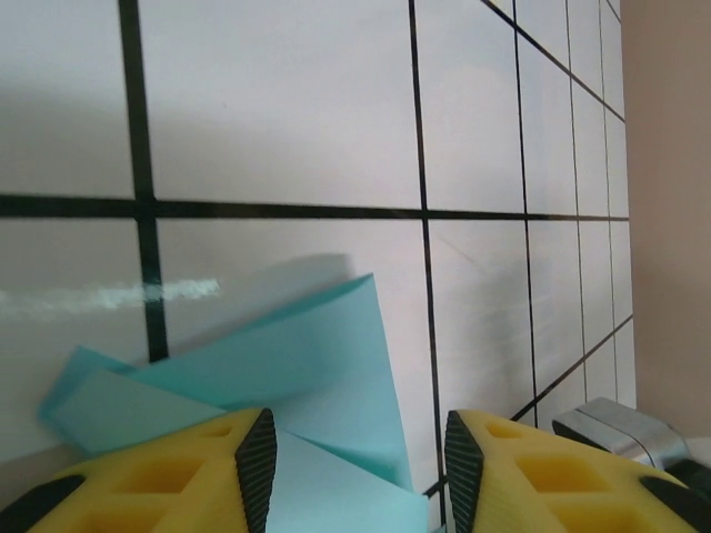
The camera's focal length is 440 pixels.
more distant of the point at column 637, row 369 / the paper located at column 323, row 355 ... point at column 637, row 369
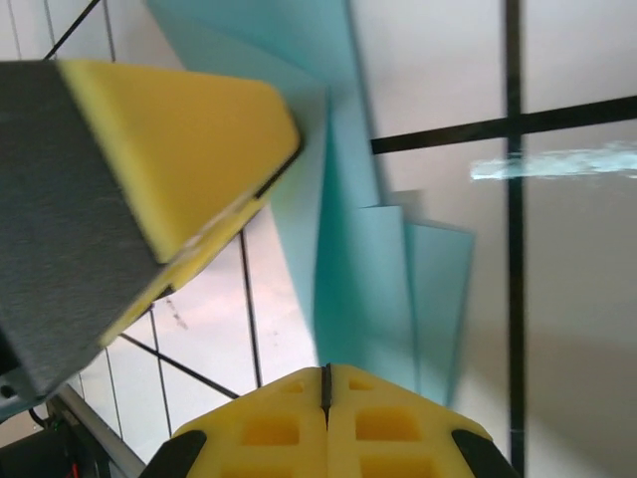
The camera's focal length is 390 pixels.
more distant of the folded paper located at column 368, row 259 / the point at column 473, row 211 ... folded paper located at column 368, row 259
